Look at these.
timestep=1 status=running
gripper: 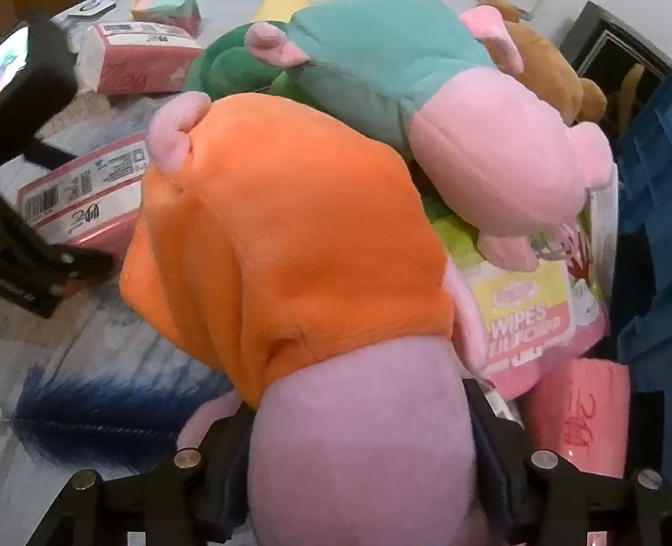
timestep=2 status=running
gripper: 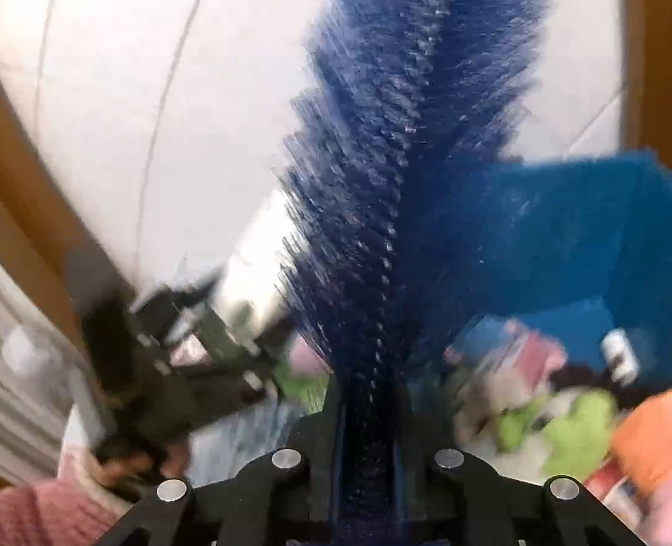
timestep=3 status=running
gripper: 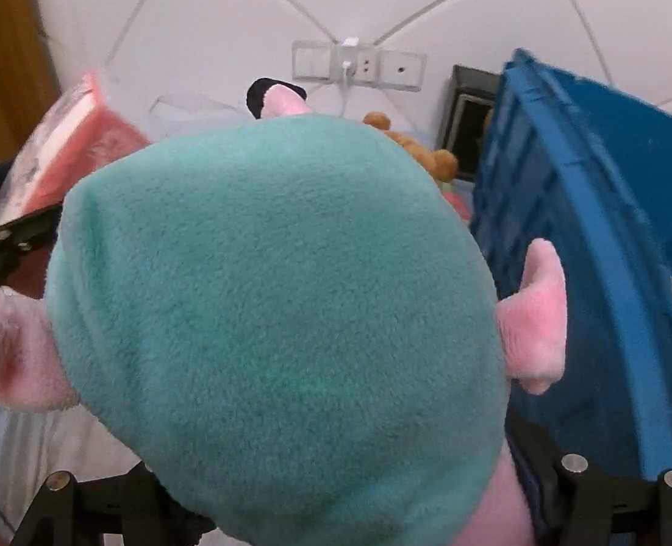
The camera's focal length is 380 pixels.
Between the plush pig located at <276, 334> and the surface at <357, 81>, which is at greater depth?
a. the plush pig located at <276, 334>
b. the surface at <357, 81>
b. the surface at <357, 81>
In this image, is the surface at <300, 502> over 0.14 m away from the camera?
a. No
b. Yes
a. No
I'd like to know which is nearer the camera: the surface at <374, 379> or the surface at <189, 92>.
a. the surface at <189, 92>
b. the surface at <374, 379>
b. the surface at <374, 379>
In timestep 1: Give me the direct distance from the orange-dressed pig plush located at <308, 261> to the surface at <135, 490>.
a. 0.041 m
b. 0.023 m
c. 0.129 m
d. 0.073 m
d. 0.073 m
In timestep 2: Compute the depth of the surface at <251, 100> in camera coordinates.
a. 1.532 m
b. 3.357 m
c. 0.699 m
c. 0.699 m
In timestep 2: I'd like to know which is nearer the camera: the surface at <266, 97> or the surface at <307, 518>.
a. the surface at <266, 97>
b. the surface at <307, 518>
b. the surface at <307, 518>
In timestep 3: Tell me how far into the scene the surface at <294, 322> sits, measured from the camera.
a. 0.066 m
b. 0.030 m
a. 0.066 m
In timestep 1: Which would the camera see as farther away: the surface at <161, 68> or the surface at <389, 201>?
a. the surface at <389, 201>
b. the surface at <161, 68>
b. the surface at <161, 68>
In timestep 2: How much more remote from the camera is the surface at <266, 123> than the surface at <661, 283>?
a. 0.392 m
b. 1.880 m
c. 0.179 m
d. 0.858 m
a. 0.392 m
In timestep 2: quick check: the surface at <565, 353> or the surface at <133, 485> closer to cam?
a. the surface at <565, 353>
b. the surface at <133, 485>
b. the surface at <133, 485>
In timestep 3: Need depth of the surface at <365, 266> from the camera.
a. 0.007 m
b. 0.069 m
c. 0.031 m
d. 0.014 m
b. 0.069 m
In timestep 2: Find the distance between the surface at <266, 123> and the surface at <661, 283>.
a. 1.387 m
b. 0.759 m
b. 0.759 m
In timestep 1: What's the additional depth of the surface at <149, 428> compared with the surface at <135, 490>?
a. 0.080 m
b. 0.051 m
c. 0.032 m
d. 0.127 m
d. 0.127 m
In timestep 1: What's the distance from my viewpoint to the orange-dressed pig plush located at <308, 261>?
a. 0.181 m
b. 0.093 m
b. 0.093 m
